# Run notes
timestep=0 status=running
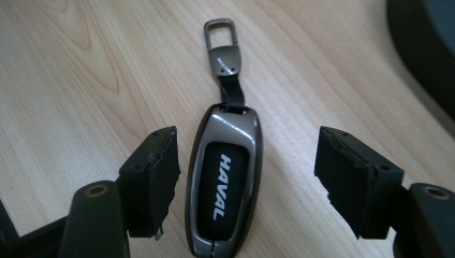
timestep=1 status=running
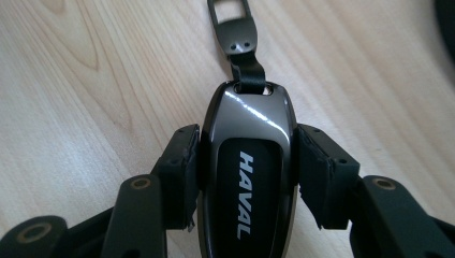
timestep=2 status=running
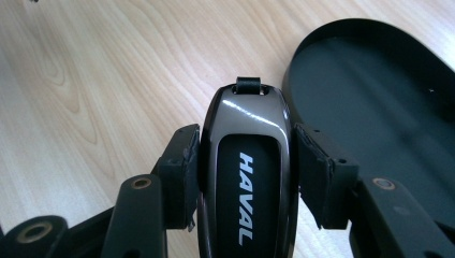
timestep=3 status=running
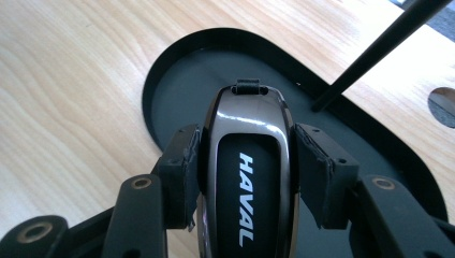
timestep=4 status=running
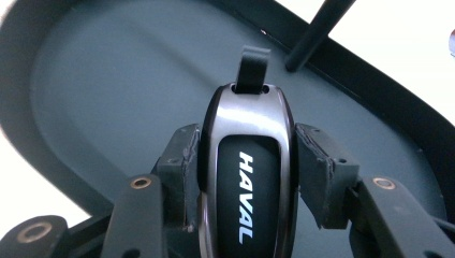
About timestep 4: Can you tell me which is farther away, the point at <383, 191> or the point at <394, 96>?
the point at <394, 96>
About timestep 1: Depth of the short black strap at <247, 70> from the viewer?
3.3 in
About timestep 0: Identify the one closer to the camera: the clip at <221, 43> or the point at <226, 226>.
the point at <226, 226>
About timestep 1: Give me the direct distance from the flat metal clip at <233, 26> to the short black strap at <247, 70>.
1.9 in
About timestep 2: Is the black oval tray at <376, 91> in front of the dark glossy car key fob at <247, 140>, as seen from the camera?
no
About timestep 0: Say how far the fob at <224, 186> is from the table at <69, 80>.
5.1 in
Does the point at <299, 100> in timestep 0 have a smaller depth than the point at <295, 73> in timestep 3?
yes
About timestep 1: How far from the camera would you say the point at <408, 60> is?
5.0 in
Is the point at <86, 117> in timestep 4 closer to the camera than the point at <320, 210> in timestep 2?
no
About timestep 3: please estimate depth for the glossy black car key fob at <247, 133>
3.4 in
